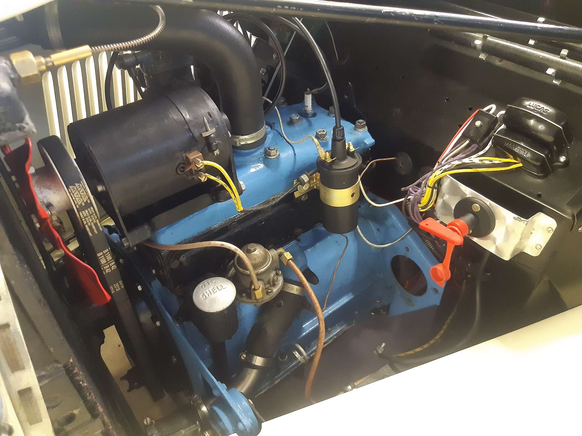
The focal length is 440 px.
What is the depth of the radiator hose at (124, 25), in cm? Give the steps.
Edge pixels: (31, 12), (264, 134)
True span ~ 34.2 cm
Apparent span = sqrt((264 - 31)**2 + (134 - 12)**2) = 263 px
Distance from the camera = focal length * true span / apparent span = 440 * 34.2 / 263 = 57.2 cm
